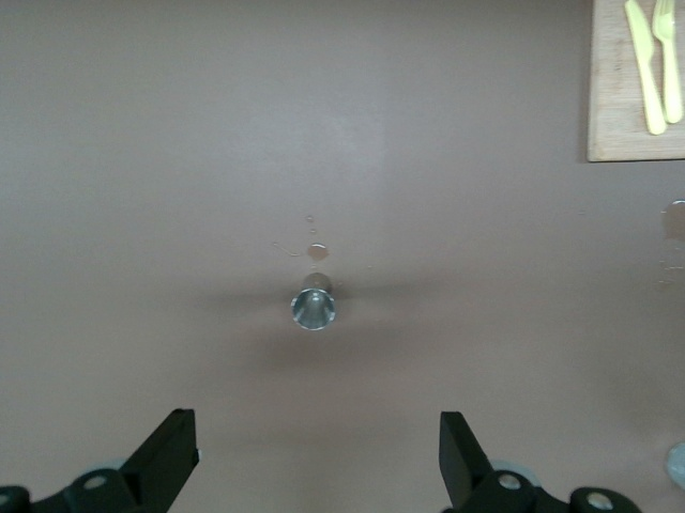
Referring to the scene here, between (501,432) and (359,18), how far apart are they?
0.615 metres

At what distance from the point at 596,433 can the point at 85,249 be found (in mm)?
789

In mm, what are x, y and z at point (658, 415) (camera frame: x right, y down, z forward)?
(480, 238, 632)

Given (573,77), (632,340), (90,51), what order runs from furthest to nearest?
(632,340), (573,77), (90,51)

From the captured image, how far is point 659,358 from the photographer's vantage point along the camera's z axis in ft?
2.024

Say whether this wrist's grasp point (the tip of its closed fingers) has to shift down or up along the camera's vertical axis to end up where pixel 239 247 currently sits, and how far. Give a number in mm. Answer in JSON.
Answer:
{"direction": "up", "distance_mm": 80}

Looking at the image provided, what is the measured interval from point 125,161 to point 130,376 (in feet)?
0.968

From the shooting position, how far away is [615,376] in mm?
618

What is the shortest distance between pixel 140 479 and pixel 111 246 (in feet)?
1.668

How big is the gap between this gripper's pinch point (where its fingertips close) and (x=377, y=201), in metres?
0.422

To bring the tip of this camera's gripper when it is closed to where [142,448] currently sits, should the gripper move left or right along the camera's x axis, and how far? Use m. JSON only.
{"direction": "left", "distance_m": 0.051}

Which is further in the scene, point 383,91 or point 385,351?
point 385,351

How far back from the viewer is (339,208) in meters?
0.557

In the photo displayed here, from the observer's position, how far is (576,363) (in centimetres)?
61.2

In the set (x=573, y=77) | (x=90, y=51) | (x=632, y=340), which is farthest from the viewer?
(x=632, y=340)

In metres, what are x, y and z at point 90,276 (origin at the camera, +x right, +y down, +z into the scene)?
(-0.344, 0.021, 0.553)

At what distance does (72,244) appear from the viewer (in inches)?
21.45

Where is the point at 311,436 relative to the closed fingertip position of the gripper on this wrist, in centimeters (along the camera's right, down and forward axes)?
(-4.0, 19.6, 44.3)

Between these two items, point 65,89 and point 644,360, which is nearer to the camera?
point 65,89

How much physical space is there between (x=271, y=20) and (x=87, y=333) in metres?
0.482

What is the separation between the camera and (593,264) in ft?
1.930

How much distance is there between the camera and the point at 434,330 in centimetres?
59.2

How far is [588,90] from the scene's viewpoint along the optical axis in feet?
1.798

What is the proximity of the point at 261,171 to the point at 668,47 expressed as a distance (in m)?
0.543

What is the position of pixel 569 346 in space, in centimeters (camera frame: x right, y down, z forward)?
(32.9, 12.7, 60.7)

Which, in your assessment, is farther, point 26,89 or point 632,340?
point 632,340

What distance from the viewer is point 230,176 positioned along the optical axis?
54.2cm
